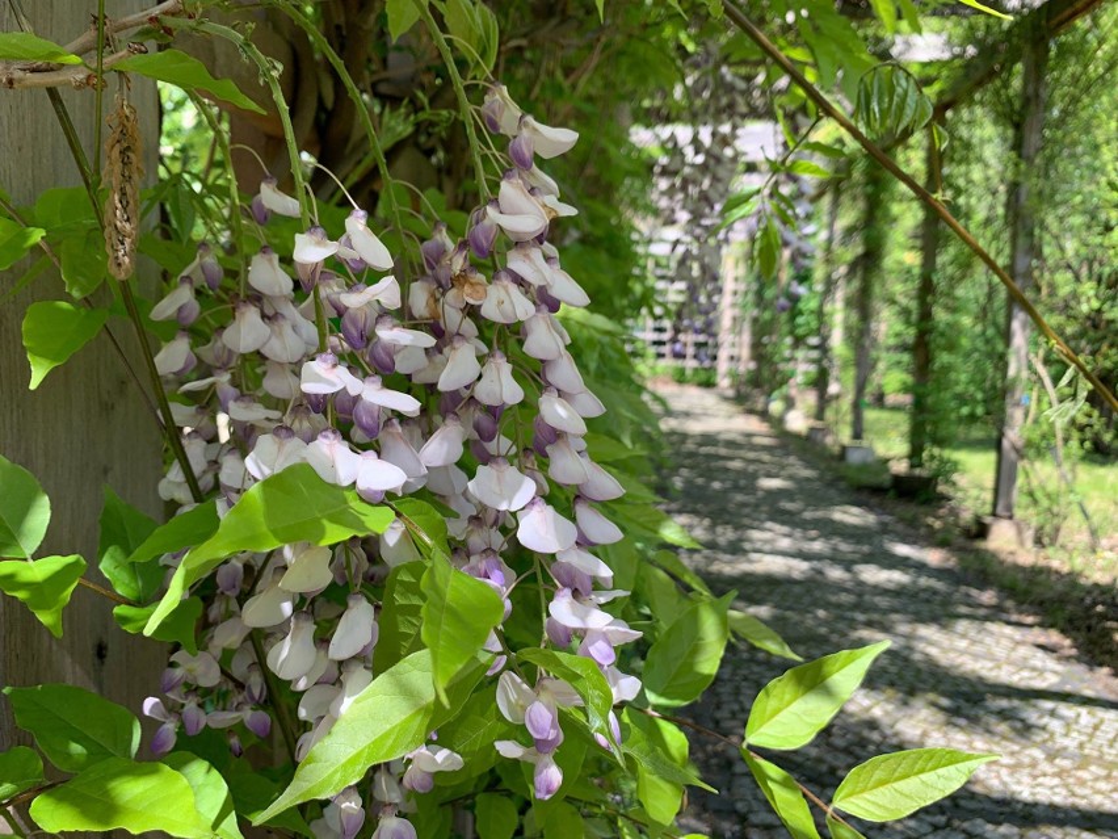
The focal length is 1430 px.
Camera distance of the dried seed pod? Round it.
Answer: 20 in
